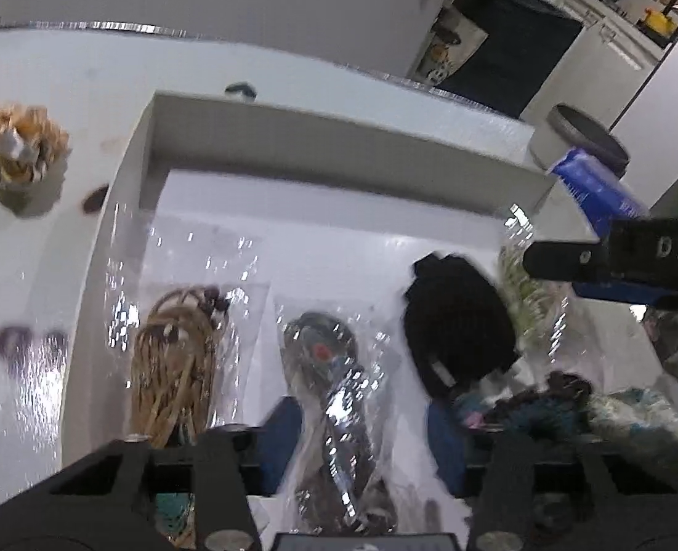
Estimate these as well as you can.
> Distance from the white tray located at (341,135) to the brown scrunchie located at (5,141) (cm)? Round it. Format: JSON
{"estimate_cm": 22}
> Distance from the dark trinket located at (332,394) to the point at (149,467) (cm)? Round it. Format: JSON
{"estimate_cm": 14}
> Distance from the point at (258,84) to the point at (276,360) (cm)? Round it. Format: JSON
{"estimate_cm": 27}
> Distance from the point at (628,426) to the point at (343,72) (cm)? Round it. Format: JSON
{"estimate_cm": 41}
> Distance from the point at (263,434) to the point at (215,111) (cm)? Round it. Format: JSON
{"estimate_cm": 23}
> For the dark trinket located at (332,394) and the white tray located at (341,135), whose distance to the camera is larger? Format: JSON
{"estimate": "white tray"}
